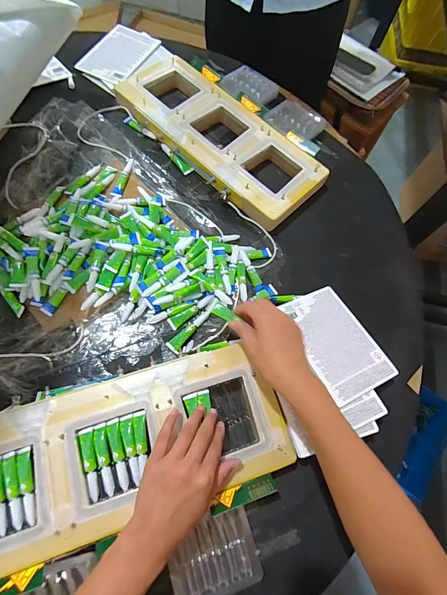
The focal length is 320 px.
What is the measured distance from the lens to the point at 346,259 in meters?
0.56

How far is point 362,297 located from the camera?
0.53m

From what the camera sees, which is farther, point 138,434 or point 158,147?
point 158,147

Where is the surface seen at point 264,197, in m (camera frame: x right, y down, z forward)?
(0.071, -0.175, 0.557)

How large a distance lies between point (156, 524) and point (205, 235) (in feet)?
1.35

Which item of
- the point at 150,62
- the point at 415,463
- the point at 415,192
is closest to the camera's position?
the point at 150,62

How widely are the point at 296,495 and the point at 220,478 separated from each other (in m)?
0.13

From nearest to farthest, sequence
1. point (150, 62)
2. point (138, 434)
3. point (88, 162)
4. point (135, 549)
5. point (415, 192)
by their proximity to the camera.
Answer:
point (135, 549), point (138, 434), point (88, 162), point (150, 62), point (415, 192)

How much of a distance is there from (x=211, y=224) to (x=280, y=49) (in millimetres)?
622

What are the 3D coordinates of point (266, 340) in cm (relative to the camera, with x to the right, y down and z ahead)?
(4.9, 5.0, 36.8)

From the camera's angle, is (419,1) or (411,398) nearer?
(411,398)

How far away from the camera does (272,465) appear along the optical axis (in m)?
0.40

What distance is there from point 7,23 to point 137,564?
70.2 centimetres

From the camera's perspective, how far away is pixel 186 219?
0.57m

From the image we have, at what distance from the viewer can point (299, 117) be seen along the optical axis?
2.188 ft

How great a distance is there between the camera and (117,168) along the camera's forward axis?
23.23 inches

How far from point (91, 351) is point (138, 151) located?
0.39m

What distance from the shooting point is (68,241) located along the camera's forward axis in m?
0.50

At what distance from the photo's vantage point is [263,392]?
432 millimetres

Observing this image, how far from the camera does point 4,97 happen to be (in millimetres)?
443

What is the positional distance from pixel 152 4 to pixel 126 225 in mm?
2140

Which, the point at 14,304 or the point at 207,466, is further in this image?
the point at 14,304

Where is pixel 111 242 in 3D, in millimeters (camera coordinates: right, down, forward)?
(-177, -87, 503)
